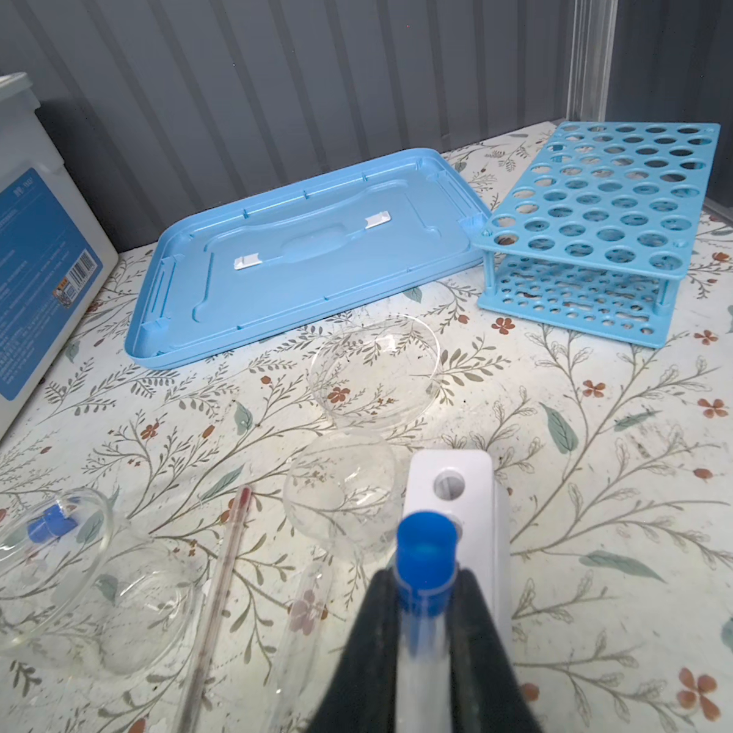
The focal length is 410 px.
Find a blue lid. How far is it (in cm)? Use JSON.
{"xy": [261, 266], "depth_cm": 40.8}
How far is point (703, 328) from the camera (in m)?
0.269
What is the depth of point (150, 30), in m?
0.421
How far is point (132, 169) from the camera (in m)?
0.491
